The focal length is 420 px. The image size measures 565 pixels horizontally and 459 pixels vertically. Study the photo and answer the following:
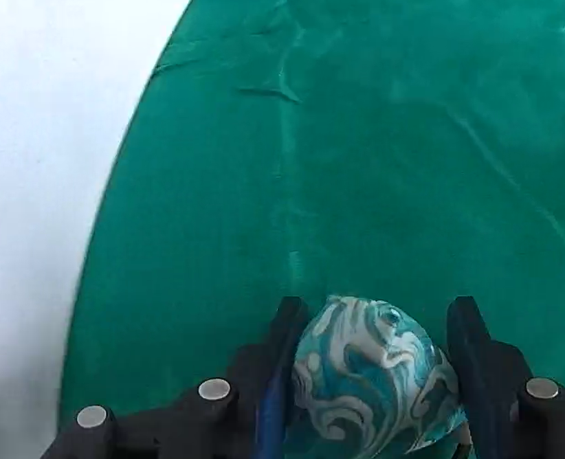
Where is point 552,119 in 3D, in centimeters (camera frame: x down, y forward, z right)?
(-5.6, 17.8, 13.5)

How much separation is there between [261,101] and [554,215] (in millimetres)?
145

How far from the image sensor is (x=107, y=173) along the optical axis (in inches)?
7.07

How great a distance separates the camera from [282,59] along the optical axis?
8.52 inches

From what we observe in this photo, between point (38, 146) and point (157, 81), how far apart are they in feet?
0.369

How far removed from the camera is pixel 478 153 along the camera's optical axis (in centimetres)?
17.2

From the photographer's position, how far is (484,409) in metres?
0.072

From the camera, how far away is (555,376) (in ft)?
0.393

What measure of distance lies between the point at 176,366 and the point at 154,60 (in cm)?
15.9

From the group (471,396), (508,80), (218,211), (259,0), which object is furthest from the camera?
(259,0)

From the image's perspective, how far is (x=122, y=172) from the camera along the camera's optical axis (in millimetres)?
188

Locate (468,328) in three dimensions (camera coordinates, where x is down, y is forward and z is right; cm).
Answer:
(2.5, 9.5, 4.4)

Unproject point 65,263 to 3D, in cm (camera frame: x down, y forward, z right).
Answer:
(1.3, 14.4, -8.2)

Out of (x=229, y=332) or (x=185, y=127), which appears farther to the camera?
(x=185, y=127)

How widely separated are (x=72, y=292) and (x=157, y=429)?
95mm

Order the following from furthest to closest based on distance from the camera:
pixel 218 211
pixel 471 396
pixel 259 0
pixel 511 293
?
pixel 259 0 → pixel 218 211 → pixel 511 293 → pixel 471 396

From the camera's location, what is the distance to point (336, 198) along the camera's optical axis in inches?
6.60

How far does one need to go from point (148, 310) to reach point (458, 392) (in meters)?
0.110

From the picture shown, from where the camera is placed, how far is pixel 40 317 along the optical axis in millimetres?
124

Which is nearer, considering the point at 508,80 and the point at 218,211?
the point at 218,211

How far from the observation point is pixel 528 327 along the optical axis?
0.131 metres

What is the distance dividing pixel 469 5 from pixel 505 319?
216mm

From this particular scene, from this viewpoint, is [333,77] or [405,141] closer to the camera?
[405,141]
